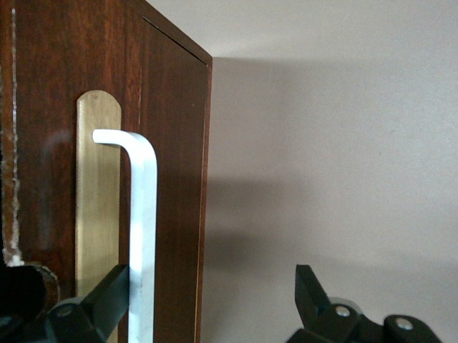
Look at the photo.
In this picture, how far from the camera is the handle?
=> roughly 5.6 in
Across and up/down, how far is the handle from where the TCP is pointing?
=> left 1.4 in; up 3.0 in
